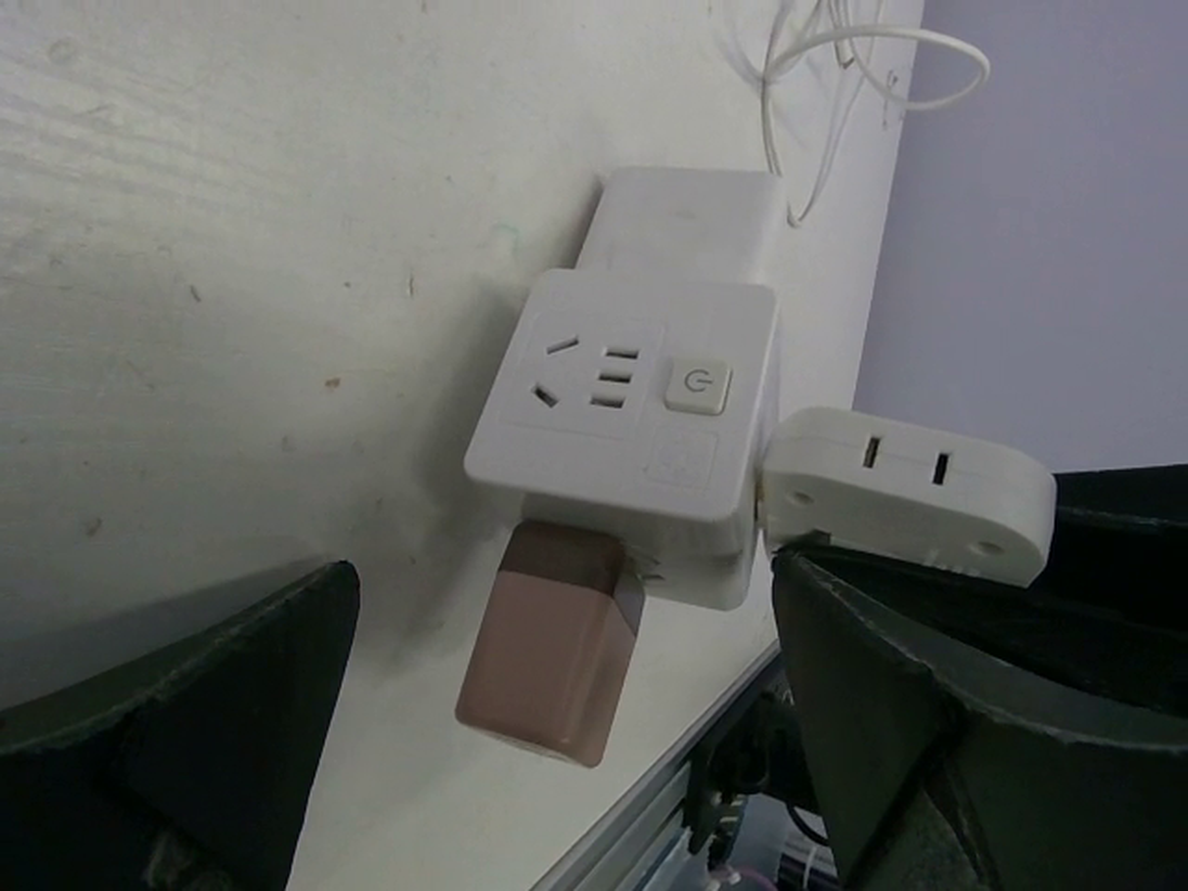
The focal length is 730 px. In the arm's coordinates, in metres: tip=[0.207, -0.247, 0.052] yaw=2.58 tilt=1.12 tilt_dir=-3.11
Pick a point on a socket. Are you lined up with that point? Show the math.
Socket: at (622, 398)
Where the gripper would land if lowered straight down: (554, 567)
Error right in the picture ≈ 0.019 m
Error up in the picture ≈ 0.033 m
Picture right, in the arm's axes = (cos(yaw), sin(yaw)) = (cos(2.58), sin(2.58)) = (-0.846, 0.533)
Picture up, in the arm's axes = (-sin(yaw), cos(yaw)) = (-0.533, -0.846)
Move = error right · picture right + error up · picture up = 0.019 · (-0.846, 0.533) + 0.033 · (-0.533, -0.846) = (-0.034, -0.018) m
New position = tip + move = (0.207, -0.247) + (-0.034, -0.018) = (0.173, -0.265) m
Length of the move = √((-0.034)² + (-0.018)²) = 0.038 m
Lined up (within 0.02 m)? 0.038 ≥ 0.02, so no
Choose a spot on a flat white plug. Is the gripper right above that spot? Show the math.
Flat white plug: at (910, 487)
Where the gripper would land if lowered straight down: (554, 567)
Error right in the picture ≈ 0.026 m
Error up in the picture ≈ 0.022 m
Picture right, in the arm's axes = (cos(yaw), sin(yaw)) = (cos(2.58), sin(2.58)) = (-0.846, 0.533)
Picture up, in the arm's axes = (-sin(yaw), cos(yaw)) = (-0.533, -0.846)
Move = error right · picture right + error up · picture up = 0.026 · (-0.846, 0.533) + 0.022 · (-0.533, -0.846) = (-0.034, -0.005) m
New position = tip + move = (0.207, -0.247) + (-0.034, -0.005) = (0.173, -0.252) m
Length of the move = √((-0.034)² + (-0.005)²) = 0.034 m
Lined up (within 0.02 m)? 0.034 ≥ 0.02, so no
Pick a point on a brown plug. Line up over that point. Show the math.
Brown plug: at (552, 650)
Where the gripper would land if lowered straight down: (554, 567)
Error right in the picture ≈ -0.008 m
Error up in the picture ≈ -0.013 m
Picture right, in the arm's axes = (cos(yaw), sin(yaw)) = (cos(2.58), sin(2.58)) = (-0.846, 0.533)
Picture up, in the arm's axes = (-sin(yaw), cos(yaw)) = (-0.533, -0.846)
Move = error right · picture right + error up · picture up = -0.008 · (-0.846, 0.533) + (-0.013) · (-0.533, -0.846) = (0.014, 0.007) m
New position = tip + move = (0.207, -0.247) + (0.014, 0.007) = (0.221, -0.240) m
Length of the move = √(0.014² + 0.007²) = 0.016 m
Lined up already (within 0.02 m)? 0.016 < 0.02, so yes
